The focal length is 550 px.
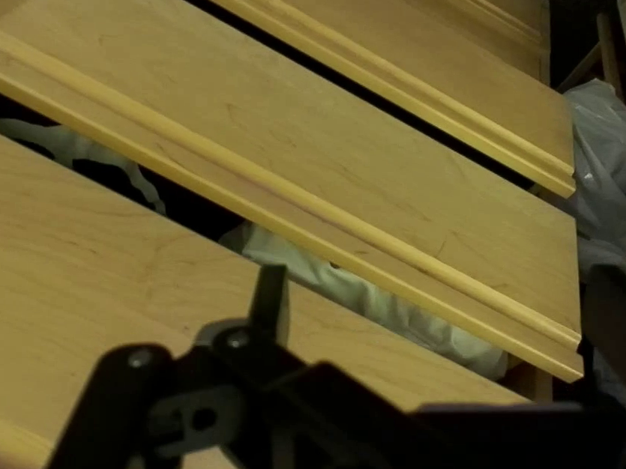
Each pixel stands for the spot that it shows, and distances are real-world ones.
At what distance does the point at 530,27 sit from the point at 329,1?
58.1 centimetres

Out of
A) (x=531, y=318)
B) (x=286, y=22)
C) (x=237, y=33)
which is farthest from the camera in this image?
(x=286, y=22)

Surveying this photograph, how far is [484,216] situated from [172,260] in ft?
1.027

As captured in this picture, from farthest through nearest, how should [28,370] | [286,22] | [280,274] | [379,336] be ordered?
[286,22] → [379,336] → [28,370] → [280,274]

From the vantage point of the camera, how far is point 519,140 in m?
0.646

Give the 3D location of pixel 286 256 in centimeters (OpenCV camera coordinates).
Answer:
(-2.2, 1.8, 46.0)

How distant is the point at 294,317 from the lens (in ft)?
1.266

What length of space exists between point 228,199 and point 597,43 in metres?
1.124

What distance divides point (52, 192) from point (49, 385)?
134 mm

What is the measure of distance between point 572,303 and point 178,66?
42.4 cm

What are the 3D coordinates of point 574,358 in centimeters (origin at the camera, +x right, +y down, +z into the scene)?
(22.9, 10.9, 47.2)

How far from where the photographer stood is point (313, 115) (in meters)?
0.526

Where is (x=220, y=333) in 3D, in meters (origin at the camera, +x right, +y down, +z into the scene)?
(-0.020, 0.021, 0.117)

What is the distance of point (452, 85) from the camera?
2.163 ft

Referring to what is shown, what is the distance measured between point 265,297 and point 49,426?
0.218 m

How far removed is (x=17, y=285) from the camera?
33.0 centimetres

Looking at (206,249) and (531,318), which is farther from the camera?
(531,318)

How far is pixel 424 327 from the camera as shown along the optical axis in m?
0.466

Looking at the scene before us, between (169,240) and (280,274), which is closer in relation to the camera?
(280,274)

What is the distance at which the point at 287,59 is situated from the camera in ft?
1.847

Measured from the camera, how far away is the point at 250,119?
48.7 cm

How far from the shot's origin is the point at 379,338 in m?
0.403

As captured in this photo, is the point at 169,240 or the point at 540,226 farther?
the point at 540,226
